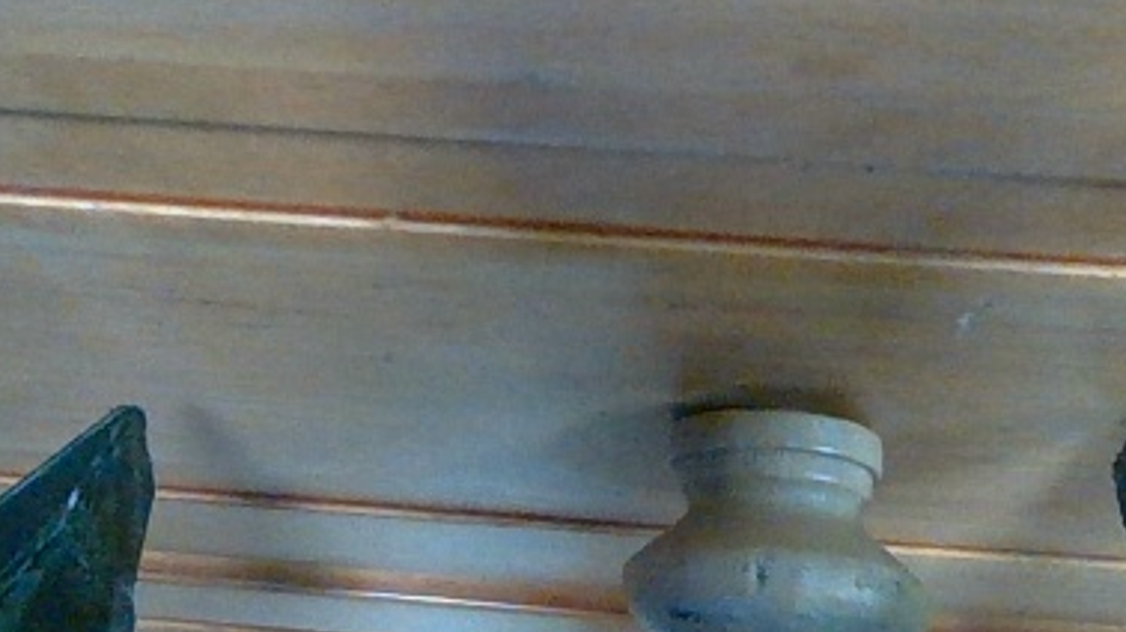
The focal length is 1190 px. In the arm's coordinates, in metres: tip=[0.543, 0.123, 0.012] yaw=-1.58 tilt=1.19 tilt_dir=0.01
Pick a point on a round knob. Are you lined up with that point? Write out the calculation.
Round knob: pixel (770, 547)
Spot straight below the gripper: (610, 435)
Offset right in the image ~ 0.012 m
Offset up in the image ~ -0.011 m
Image right, in the arm's axes = (cos(yaw), sin(yaw)) = (cos(-1.58), sin(-1.58)) = (-0.009, -1.000)
Image up, in the arm's axes = (-sin(yaw), cos(yaw)) = (1.000, -0.009)
Move = offset right * image right + offset up * image up = 0.012 * (-0.009, -1.000) + (-0.011) * (1.000, -0.009) = (-0.011, -0.012) m
Goal = tip + move = (0.543, 0.123) + (-0.011, -0.012) = (0.532, 0.111) m
Length of the move = sqrt((-0.011)**2 + (-0.012)**2) = 0.016 m
Lined up (within 0.02 m)? 0.016 < 0.02, so yes
